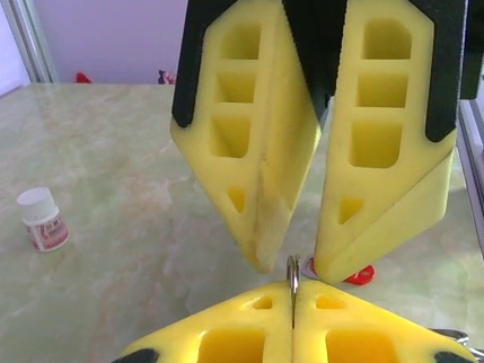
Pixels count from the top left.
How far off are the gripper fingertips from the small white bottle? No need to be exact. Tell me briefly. Close to 350 mm.
